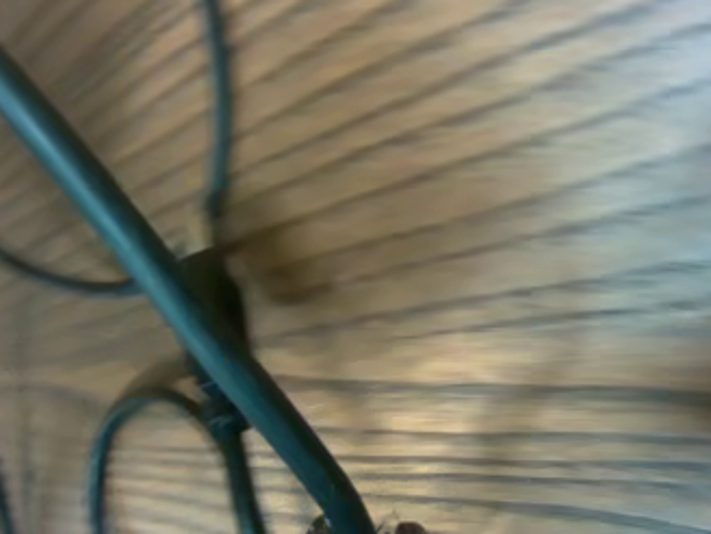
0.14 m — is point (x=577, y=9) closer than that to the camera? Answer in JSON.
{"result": true}

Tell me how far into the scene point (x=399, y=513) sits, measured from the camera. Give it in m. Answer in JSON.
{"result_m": 0.139}

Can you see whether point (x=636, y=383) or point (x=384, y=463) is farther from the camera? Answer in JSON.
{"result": "point (x=384, y=463)"}

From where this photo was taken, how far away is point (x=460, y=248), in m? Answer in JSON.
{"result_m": 0.124}

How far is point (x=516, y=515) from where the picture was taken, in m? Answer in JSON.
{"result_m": 0.124}

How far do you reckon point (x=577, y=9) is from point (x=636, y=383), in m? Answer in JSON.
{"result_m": 0.058}

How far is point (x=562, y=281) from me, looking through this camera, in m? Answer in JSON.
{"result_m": 0.114}

